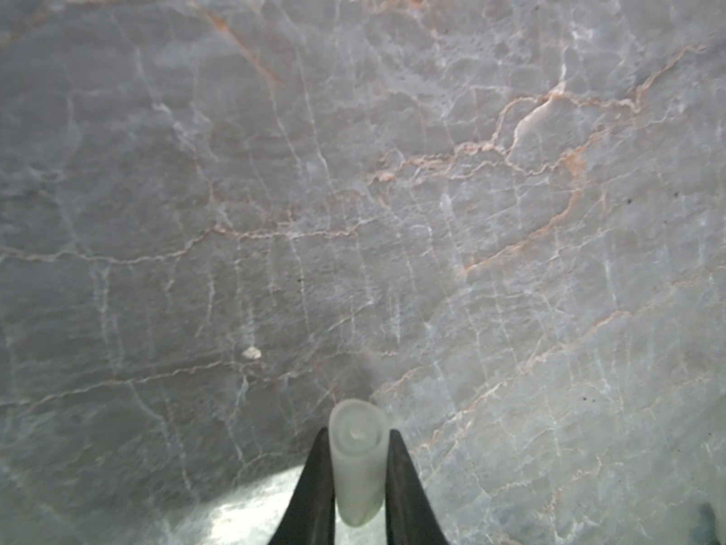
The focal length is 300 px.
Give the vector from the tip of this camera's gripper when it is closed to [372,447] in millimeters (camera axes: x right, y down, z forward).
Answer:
(4, -3, -7)

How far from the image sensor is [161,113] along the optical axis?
0.077 meters

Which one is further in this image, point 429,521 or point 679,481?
point 679,481

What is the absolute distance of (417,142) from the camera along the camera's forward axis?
0.335ft

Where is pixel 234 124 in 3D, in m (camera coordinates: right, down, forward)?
(-0.035, -0.038, 0.082)

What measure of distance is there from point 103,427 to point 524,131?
0.528ft

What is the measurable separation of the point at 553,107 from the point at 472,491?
0.148 meters

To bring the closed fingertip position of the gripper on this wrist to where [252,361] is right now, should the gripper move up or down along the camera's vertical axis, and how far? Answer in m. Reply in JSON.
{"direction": "up", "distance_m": 0.025}

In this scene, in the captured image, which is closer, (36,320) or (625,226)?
(36,320)

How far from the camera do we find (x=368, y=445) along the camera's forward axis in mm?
88

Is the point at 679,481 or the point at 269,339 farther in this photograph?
the point at 679,481

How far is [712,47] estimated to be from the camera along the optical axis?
15.4 centimetres

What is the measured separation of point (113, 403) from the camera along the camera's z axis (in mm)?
79

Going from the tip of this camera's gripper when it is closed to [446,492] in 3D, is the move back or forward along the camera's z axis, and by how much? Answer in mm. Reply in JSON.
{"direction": "forward", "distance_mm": 25}

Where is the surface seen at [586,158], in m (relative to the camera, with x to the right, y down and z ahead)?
(0.096, -0.046, 0.130)

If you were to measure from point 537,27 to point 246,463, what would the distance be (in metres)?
0.175

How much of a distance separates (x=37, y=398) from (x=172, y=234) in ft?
0.156

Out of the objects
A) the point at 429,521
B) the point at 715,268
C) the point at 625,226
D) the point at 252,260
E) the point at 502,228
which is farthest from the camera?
the point at 715,268

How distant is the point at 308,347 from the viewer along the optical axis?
9.5cm

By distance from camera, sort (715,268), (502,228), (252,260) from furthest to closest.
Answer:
1. (715,268)
2. (502,228)
3. (252,260)

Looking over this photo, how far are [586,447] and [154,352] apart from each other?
18.6 cm

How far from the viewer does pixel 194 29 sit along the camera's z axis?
3.04 inches

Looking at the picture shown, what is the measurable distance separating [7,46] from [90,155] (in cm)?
2.4

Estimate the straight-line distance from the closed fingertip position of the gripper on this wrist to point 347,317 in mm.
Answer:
37

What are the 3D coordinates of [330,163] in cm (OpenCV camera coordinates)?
(-1.0, -3.1, 9.3)

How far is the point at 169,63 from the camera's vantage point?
3.00 inches

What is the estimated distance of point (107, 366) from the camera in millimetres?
78
